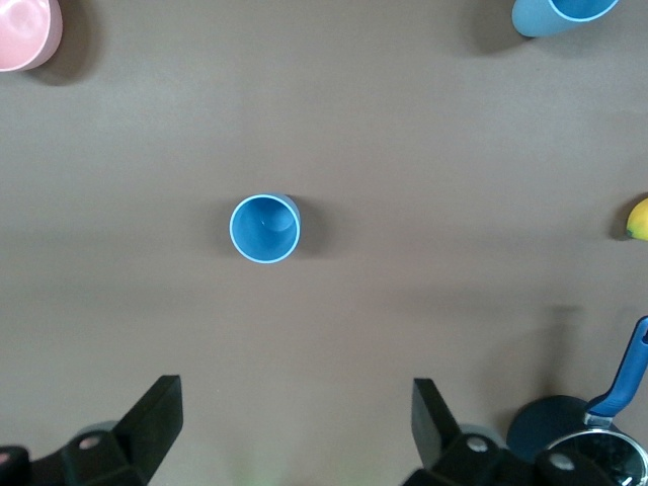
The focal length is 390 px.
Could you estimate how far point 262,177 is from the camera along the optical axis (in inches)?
20.90

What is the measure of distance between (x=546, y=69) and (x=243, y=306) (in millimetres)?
515

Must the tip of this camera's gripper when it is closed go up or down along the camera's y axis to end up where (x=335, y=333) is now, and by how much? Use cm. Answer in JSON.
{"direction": "down", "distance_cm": 7.3}

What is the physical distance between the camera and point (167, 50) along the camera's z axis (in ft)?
1.620

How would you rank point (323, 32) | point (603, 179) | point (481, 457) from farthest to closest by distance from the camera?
1. point (603, 179)
2. point (323, 32)
3. point (481, 457)

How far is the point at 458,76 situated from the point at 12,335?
0.746 m

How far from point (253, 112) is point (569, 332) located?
552mm

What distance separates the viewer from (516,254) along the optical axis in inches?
21.65

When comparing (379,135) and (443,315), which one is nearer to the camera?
(379,135)

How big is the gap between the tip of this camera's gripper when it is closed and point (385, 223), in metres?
0.400

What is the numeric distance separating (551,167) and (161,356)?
0.625m

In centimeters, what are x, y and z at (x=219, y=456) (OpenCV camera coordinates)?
(-17.8, 35.1, 64.5)

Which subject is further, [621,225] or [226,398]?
[226,398]

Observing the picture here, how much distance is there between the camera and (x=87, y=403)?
623mm

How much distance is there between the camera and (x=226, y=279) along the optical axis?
1.862ft

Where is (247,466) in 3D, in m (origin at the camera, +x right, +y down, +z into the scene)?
(-0.132, 0.370, 0.649)

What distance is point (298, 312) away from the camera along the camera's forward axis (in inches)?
22.74

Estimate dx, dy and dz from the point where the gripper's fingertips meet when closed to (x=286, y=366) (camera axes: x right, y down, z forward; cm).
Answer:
(-5.1, 12.6, 43.6)

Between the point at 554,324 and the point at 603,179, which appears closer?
the point at 603,179

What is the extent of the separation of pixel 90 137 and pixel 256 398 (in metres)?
0.448

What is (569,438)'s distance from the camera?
1.713 feet

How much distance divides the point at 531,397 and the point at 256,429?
437 millimetres

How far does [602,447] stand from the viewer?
1.724 ft

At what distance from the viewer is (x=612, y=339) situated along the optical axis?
0.579 metres

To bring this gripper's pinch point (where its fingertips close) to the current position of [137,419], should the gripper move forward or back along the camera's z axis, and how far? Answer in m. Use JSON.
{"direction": "back", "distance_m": 0.047}

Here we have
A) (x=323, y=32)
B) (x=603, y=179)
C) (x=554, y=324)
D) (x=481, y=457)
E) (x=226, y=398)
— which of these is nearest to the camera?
(x=481, y=457)

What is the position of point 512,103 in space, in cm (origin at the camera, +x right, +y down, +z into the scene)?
(24.0, -18.2, 50.2)
